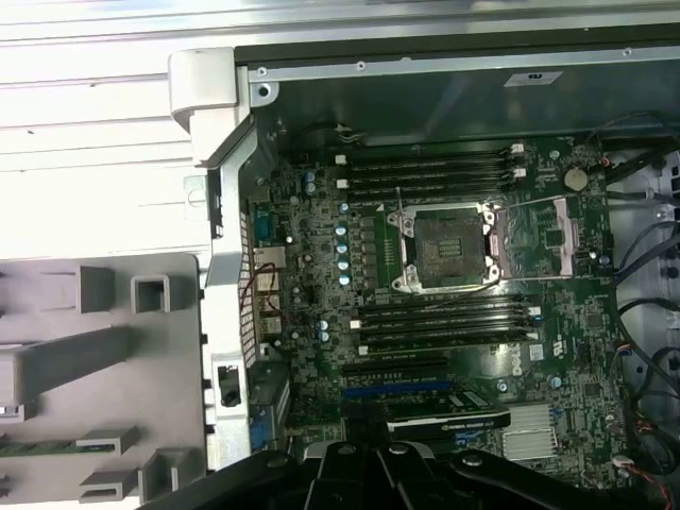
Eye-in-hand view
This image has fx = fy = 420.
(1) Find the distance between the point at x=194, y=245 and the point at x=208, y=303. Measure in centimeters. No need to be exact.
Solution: 19
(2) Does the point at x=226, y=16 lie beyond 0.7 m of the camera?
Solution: No.
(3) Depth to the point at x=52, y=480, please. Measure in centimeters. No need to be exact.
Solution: 36
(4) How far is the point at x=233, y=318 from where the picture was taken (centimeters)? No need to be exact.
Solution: 20
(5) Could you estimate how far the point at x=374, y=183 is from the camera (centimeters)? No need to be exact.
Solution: 36
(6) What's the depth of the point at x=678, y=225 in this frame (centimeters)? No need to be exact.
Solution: 36
